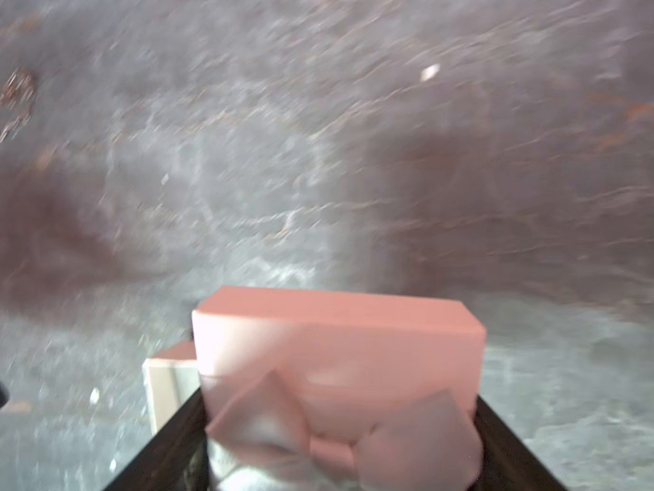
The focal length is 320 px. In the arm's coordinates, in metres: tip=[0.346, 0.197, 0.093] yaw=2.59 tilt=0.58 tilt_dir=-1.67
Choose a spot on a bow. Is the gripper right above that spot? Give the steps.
Bow: pixel (417, 457)
Spot straight below the gripper: (330, 405)
Error right in the image ≈ 0.025 m
Error up in the image ≈ 0.003 m
Image right, in the arm's axes = (cos(yaw), sin(yaw)) = (cos(2.59), sin(2.59)) = (-0.852, 0.524)
Image up, in the arm's axes = (-sin(yaw), cos(yaw)) = (-0.524, -0.852)
Move = error right × image right + error up × image up = 0.025 × (-0.852, 0.524) + 0.003 × (-0.524, -0.852) = (-0.023, 0.011) m
New position = tip + move = (0.346, 0.197) + (-0.023, 0.011) = (0.323, 0.208) m
Length of the move = √((-0.023)² + 0.011²) = 0.025 m
Lined up (within 0.02 m)? 0.025 ≥ 0.02, so no
